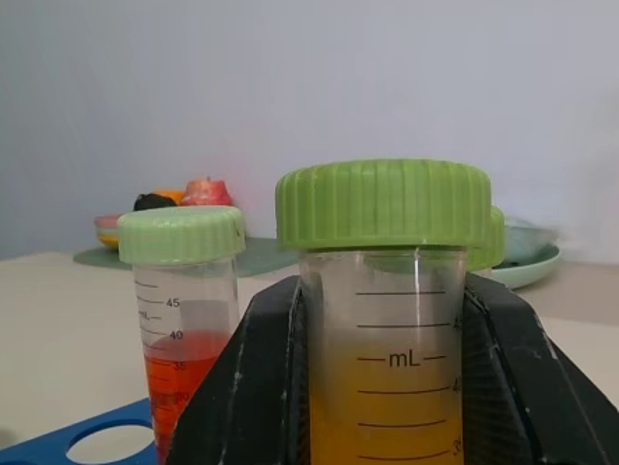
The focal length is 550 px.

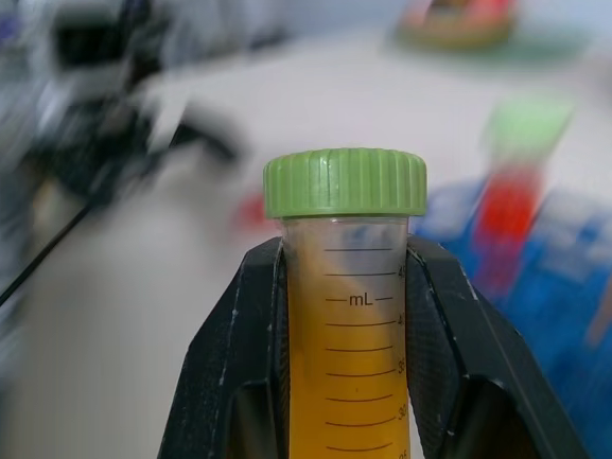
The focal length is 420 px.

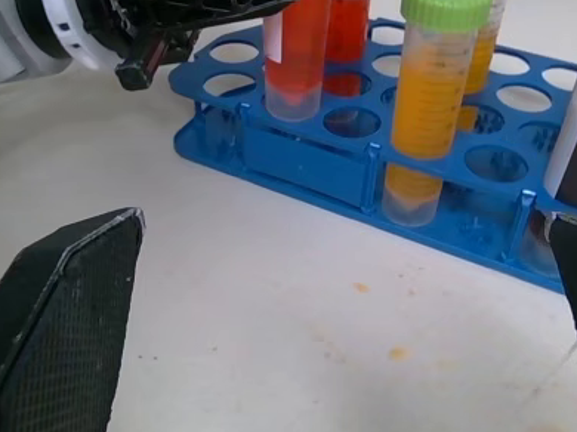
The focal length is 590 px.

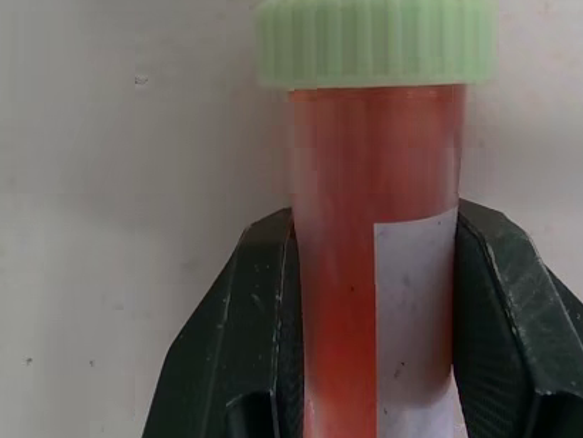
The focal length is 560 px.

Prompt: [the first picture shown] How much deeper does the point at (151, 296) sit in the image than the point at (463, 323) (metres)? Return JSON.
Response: {"answer_m": 0.066}

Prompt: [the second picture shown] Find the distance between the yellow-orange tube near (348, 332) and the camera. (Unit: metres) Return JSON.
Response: {"answer_m": 0.083}

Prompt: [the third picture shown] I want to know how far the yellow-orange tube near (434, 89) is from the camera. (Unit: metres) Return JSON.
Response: {"answer_m": 0.241}

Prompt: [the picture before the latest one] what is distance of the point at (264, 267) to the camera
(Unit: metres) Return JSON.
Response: {"answer_m": 0.278}

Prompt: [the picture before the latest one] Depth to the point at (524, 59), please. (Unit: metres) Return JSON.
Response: {"answer_m": 0.335}

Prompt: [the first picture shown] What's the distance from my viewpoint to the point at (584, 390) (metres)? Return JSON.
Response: {"answer_m": 0.064}

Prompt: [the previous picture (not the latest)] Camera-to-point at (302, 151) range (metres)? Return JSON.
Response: {"answer_m": 0.293}

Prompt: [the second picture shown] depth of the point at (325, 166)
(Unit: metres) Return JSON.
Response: {"answer_m": 0.079}

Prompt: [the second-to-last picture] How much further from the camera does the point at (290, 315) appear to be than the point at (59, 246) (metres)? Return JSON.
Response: {"answer_m": 0.182}

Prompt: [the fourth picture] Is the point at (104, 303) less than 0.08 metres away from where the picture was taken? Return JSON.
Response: {"answer": false}

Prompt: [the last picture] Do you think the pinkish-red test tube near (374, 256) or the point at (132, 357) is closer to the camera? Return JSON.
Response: {"answer": "pinkish-red test tube near (374, 256)"}

